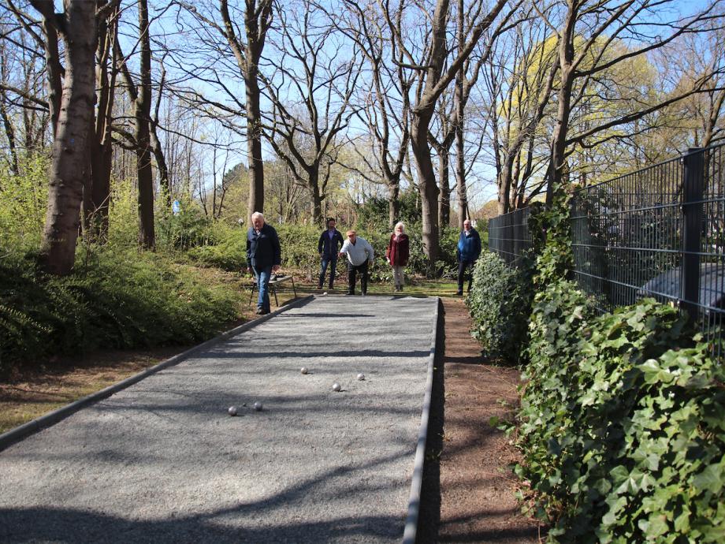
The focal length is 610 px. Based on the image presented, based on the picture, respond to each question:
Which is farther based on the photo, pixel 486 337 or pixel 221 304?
pixel 221 304

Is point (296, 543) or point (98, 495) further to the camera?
point (98, 495)

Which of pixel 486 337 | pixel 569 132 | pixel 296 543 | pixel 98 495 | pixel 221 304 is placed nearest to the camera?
pixel 296 543

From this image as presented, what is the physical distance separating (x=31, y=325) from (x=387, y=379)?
4.24m

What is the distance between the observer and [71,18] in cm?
889

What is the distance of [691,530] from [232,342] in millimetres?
8103

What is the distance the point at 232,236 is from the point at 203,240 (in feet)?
4.20

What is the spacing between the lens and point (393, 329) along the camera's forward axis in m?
10.8

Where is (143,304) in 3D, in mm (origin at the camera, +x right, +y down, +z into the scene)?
(-3215, 480, 9005)

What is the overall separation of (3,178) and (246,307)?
5.80 meters

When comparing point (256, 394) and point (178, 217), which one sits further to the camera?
point (178, 217)

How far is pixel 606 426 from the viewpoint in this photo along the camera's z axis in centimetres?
288

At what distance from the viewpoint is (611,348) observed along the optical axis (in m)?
3.12

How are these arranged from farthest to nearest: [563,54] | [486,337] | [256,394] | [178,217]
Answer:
[178,217], [563,54], [486,337], [256,394]

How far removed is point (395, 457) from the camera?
471 cm

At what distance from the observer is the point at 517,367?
26.0ft

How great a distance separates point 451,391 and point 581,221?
2359 millimetres

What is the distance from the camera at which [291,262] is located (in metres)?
23.6

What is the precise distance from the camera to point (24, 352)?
717 centimetres

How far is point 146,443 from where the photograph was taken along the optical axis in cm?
503

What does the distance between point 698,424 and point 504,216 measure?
9073 millimetres

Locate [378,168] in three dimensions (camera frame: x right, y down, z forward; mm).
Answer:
(1111, -7107, 42057)

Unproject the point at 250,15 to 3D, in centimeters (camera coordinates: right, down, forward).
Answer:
(-375, -857, 2051)
